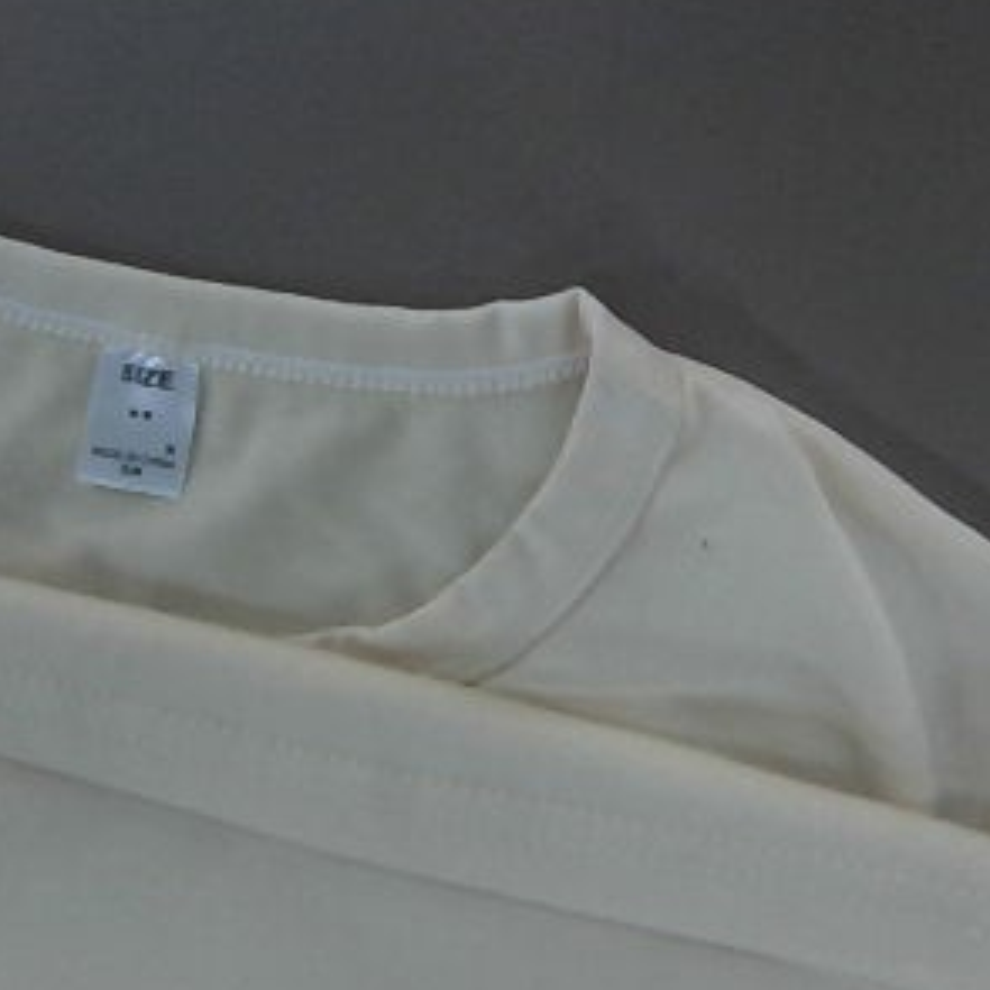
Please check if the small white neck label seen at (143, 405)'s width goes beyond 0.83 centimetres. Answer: yes
